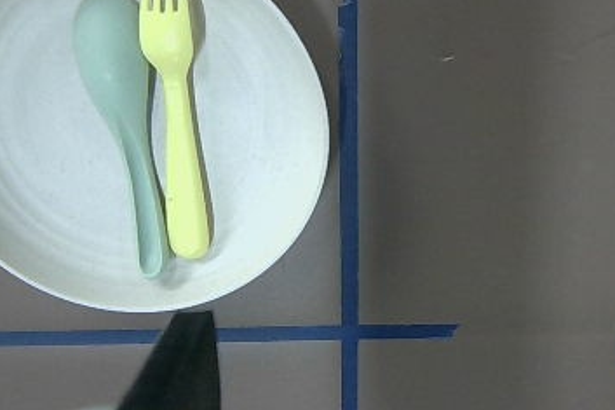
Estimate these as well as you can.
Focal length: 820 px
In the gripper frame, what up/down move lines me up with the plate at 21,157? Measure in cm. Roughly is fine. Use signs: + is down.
+3

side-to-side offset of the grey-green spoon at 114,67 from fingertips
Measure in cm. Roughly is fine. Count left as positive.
+16

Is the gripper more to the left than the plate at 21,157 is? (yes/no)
no

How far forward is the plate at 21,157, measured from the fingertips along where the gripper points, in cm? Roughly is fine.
26

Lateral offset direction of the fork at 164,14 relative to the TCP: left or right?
left

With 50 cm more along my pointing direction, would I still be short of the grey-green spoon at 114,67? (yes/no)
no

